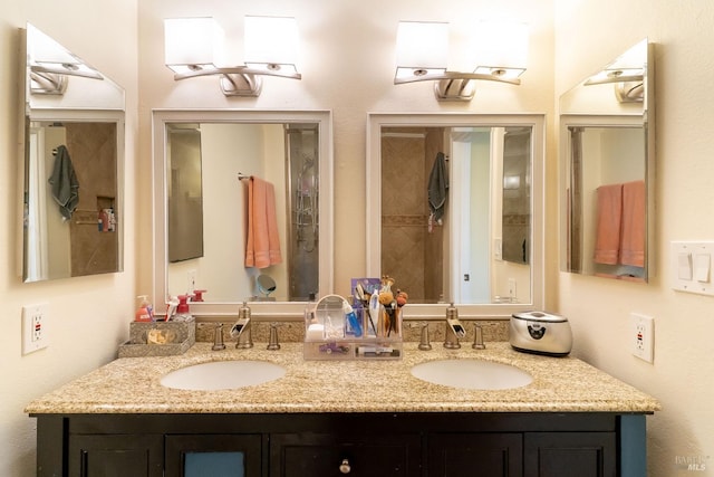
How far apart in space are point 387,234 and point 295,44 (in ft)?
2.51

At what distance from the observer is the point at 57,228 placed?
3.55 ft

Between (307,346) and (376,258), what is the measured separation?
0.41 metres

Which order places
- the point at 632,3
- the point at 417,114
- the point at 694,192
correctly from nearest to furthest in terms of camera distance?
1. the point at 694,192
2. the point at 632,3
3. the point at 417,114

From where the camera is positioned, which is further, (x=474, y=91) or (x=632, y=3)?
(x=474, y=91)

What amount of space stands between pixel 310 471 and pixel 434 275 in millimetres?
800

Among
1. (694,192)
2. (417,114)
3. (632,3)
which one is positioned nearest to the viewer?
(694,192)

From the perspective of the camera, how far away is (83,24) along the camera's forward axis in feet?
3.96

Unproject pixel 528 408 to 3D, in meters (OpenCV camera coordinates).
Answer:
(0.42, 0.41, 0.95)

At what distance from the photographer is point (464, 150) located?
1494 mm

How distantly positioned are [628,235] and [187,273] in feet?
4.83

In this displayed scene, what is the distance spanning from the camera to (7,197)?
0.94m

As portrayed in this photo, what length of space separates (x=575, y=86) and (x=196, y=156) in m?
1.39

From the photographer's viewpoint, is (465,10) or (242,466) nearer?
(242,466)

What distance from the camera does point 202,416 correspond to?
3.12ft

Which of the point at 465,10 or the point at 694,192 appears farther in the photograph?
the point at 465,10

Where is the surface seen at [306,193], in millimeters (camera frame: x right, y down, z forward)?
(-193, -170, 1480)

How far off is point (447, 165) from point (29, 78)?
4.20 ft

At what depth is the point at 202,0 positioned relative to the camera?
148 cm

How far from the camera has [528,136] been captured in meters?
1.51

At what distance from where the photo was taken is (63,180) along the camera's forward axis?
109 centimetres

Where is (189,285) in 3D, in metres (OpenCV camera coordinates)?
(-0.64, 0.18, 1.49)

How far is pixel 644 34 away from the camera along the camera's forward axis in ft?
3.51
